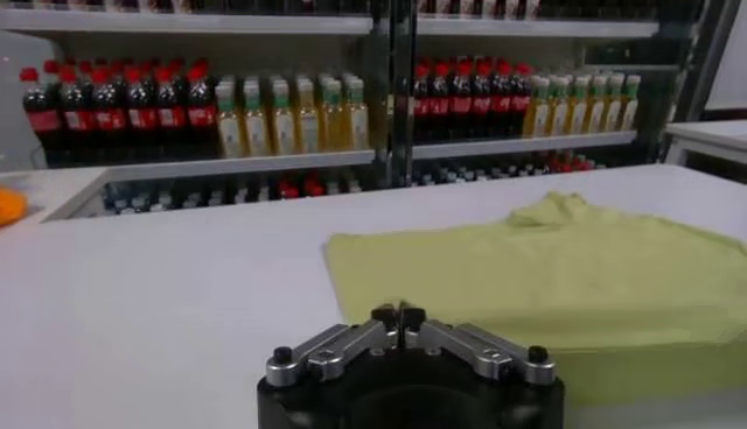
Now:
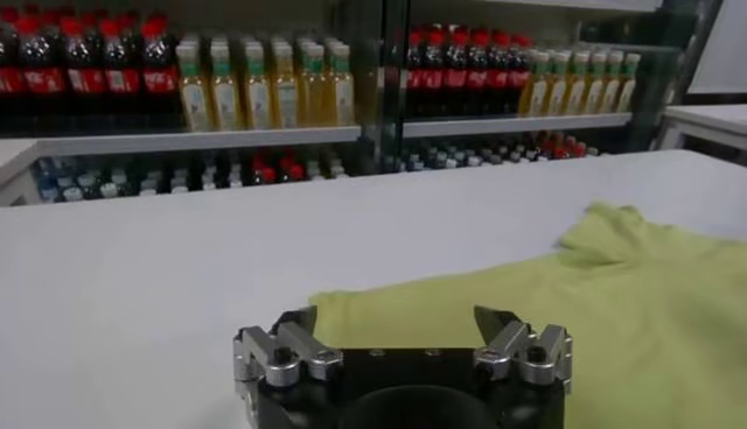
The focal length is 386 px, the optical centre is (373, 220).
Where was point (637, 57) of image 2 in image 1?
[638, 79]
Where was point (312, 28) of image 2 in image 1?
[332, 66]
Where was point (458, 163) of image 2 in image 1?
[466, 181]
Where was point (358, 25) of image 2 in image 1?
[371, 61]
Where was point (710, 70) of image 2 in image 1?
[725, 87]
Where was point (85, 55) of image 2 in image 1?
[143, 97]
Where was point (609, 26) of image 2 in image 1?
[613, 50]
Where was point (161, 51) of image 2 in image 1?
[203, 91]
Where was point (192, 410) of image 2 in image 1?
[230, 346]
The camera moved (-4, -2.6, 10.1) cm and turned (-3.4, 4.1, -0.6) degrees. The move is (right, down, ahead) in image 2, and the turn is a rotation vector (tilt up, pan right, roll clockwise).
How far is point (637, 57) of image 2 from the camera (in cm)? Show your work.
Same point in image 1: (638, 79)
Lens distortion: small
Without the rotation = (638, 79) rotated by (3.4, -4.1, 0.6) degrees = (606, 62)
Disparity in x = 606 − 637 = -31 px
Pixels from centre = 606 − 373 = 233 px
Depth = (focal length × move right − pixels from centre × move ahead) ÷ disparity = (386 × (-4) − 233 × 10.1) ÷ (-31) = (-1544 − 2353.3) ÷ (-31) = -3897.3 ÷ (-31) = 125.7 cm
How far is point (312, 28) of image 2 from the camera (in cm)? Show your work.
Same point in image 1: (332, 66)
Lens distortion: small
Without the rotation = (332, 66) rotated by (3.4, -4.1, 0.6) degrees = (304, 36)
Disparity in x = 304 − 312 = -8 px, too small to triangulate
Estimated depth ≈ 118.2 cm
